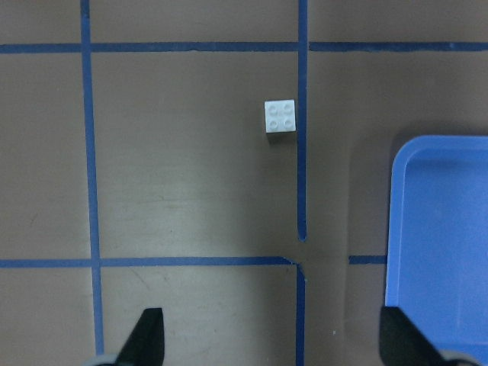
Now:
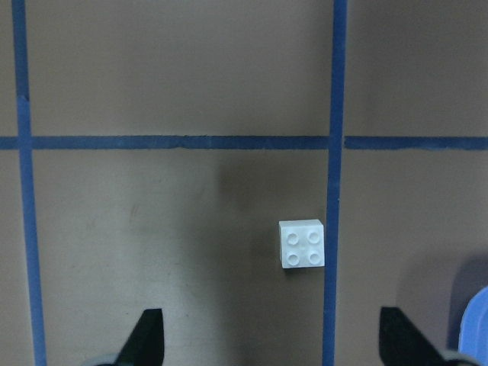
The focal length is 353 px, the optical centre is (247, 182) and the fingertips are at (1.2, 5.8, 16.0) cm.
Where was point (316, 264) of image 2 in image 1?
[289, 129]
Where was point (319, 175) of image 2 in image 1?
[291, 69]
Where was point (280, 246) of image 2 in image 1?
[265, 118]
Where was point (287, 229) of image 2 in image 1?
[269, 103]
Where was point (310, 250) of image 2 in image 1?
[285, 118]
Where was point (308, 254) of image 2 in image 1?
[283, 121]
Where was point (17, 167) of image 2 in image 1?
[80, 65]
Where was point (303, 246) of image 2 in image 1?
[280, 116]
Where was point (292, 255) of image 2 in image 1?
[272, 121]
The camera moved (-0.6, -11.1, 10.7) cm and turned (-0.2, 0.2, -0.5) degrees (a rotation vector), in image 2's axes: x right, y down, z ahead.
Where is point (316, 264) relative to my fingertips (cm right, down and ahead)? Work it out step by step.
In image 1: (289, 129)
Lens distortion: small
Without the rotation = (289, 129) rotated by (0.2, -0.2, 0.5) degrees = (288, 128)
Disparity in y = 128 - 264 = -136 px
Pixels from centre = 128 - 182 = -54 px
Depth = (focal length * move down - pixels from centre * move ahead) / disparity = (353 * (-11.1) - (-54) * 10.7) / (-136) = (-3918.3 - (-577.8)) / (-136) = -3340.5 / (-136) = 24.6 cm
Right of the camera = (x - centre x) * depth / focal length = (316 - 247) * 24.6 / 353 = 4.8 cm
Down from the camera = (y - centre y) * depth / focal length = (264 - 182) * 24.6 / 353 = 5.7 cm
Offset = (right, down, depth) - fingertips = (4.8, 5.7, 24.6) - (1.2, 5.8, 16.0) = (3.6, -0.1, 8.6) cm
Between the fingers? no
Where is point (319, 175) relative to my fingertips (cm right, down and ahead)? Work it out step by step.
In image 1: (291, 69)
Lens distortion: small
Without the rotation = (291, 69) rotated by (0.2, -0.2, 0.5) degrees = (291, 68)
Disparity in y = 68 - 175 = -107 px
Pixels from centre = 68 - 182 = -114 px
Depth = (focal length * move down - pixels from centre * move ahead) / disparity = (353 * (-11.1) - (-114) * 10.7) / (-107) = (-3918.3 - (-1219.8)) / (-107) = -2698.5 / (-107) = 25.2 cm
Right of the camera = (x - centre x) * depth / focal length = (319 - 247) * 25.2 / 353 = 5.1 cm
Down from the camera = (y - centre y) * depth / focal length = (175 - 182) * 25.2 / 353 = -0.5 cm
Offset = (right, down, depth) - fingertips = (5.1, -0.5, 25.2) - (1.2, 5.8, 16.0) = (3.9, -6.3, 9.2) cm
Between the fingers? no
